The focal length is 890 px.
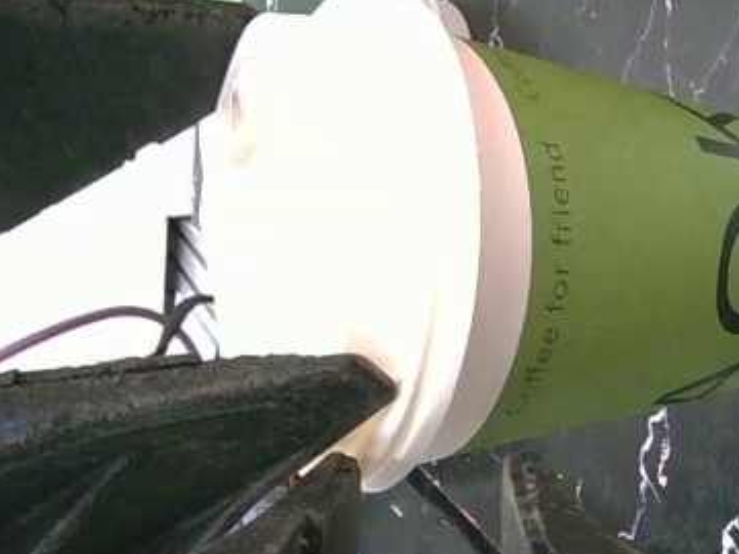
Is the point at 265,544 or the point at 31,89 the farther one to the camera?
the point at 31,89

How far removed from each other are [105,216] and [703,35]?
23.83 inches

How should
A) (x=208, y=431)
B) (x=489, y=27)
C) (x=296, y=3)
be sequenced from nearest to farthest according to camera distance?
(x=208, y=431)
(x=489, y=27)
(x=296, y=3)

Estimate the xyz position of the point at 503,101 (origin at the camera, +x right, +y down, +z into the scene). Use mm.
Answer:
(20, -26, 135)

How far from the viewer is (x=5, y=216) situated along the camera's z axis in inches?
7.77

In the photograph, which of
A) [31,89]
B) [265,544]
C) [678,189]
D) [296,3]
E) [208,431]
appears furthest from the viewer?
[296,3]

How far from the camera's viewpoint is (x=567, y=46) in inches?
11.18

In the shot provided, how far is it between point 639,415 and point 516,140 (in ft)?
0.472

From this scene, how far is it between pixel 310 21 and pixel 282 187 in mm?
27

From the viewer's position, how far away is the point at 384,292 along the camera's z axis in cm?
13.1

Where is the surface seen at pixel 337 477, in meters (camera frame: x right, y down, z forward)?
(-0.004, 0.029, 0.130)

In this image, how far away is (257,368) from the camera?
12.2 centimetres

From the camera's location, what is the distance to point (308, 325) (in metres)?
0.148

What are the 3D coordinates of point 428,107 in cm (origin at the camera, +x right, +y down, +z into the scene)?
(0.9, -2.4, 12.9)

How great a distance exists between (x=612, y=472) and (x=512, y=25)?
15.7cm

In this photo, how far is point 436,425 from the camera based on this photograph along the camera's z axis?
13.2 centimetres

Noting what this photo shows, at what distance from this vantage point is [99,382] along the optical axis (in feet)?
0.383

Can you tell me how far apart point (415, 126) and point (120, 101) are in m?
0.078

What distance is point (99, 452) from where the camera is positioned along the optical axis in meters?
0.118

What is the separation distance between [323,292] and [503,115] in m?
0.039

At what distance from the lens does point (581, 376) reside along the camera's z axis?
14.2 centimetres

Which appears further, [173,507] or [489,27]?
[489,27]
